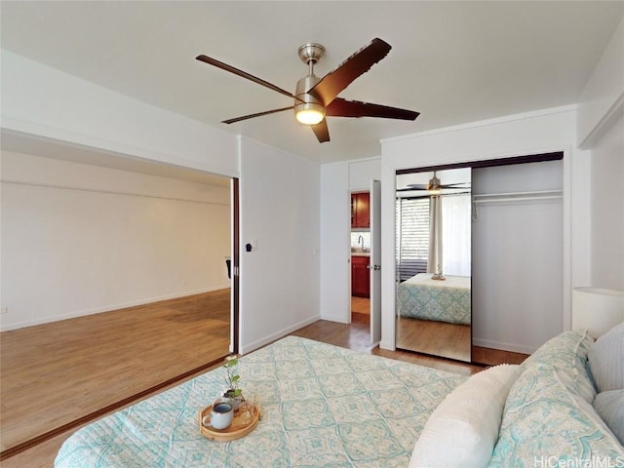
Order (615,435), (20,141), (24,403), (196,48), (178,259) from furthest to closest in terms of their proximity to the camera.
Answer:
(178,259) > (20,141) > (24,403) > (196,48) > (615,435)

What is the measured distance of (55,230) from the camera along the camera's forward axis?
17.0 feet

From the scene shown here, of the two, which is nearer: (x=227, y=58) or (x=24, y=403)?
(x=227, y=58)

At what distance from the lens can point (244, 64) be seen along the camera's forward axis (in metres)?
2.19

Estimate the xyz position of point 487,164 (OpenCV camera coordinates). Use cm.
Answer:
(185, -74, 333)

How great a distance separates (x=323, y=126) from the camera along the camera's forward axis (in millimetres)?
2230

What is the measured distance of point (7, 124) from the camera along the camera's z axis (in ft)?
6.71

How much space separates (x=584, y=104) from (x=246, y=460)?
347cm

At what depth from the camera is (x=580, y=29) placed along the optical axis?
1.82 meters

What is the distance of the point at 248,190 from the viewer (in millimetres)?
3898

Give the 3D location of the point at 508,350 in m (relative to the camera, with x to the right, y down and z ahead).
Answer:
(2.36, 1.40, 3.78)

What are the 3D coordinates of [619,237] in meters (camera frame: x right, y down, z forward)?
(2.13, 0.02, 2.17)

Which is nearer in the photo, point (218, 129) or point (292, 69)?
point (292, 69)

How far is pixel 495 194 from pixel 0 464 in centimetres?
492

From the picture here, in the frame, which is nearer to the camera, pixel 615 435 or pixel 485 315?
pixel 615 435

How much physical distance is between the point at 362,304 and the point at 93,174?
5.55 metres

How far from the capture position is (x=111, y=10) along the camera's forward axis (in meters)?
1.67

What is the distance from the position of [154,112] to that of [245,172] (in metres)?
1.21

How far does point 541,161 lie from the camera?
10.5ft

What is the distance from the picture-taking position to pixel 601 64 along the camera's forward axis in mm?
2121

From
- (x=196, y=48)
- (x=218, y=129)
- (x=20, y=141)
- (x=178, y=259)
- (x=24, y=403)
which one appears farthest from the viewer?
(x=178, y=259)

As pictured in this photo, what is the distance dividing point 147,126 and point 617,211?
3.80 m

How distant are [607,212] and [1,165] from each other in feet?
23.7
